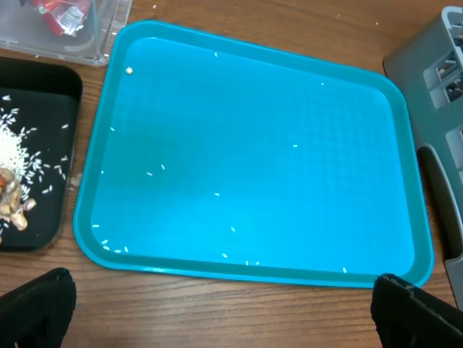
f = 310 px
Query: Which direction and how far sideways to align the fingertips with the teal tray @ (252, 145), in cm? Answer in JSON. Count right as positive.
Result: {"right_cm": 3.3}
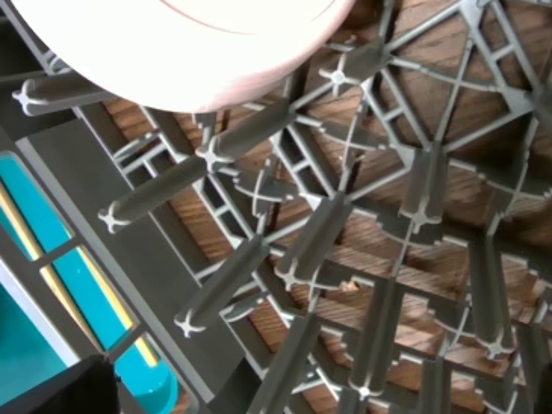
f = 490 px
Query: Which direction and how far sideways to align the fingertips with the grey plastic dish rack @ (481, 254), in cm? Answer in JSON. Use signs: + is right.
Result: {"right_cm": 7.0}
